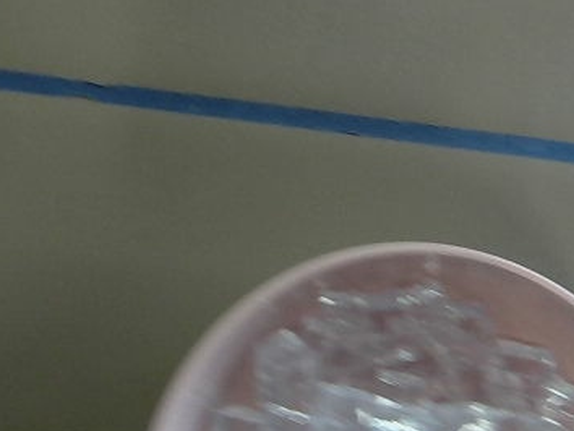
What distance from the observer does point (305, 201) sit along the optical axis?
368mm

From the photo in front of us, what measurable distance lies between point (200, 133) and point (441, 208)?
124mm

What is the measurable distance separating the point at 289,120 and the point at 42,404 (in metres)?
0.180

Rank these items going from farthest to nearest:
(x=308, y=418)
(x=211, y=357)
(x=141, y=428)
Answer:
(x=141, y=428) → (x=308, y=418) → (x=211, y=357)

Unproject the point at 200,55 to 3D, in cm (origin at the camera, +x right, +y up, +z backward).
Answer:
(-4.3, 7.9, -37.1)

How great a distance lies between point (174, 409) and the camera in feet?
0.883

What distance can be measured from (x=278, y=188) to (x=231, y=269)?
0.150 feet

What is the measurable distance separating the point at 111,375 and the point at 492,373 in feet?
0.585

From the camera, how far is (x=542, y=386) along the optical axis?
31.4cm

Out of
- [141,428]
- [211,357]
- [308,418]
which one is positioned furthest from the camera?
[141,428]

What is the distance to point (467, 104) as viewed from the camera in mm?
370

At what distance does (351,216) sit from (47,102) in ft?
0.517

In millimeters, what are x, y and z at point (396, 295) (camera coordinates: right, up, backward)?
(47, -34, -317)

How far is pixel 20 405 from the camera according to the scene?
0.364 metres

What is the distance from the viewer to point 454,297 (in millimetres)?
316

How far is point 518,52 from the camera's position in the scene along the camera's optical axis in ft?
1.217

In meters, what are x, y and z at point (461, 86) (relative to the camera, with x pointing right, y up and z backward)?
(0.087, 0.064, -0.370)

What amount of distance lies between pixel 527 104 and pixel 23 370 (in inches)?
10.94

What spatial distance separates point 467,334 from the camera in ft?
1.054

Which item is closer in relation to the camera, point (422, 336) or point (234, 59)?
point (422, 336)

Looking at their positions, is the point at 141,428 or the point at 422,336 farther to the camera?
the point at 141,428

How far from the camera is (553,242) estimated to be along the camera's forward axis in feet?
1.202
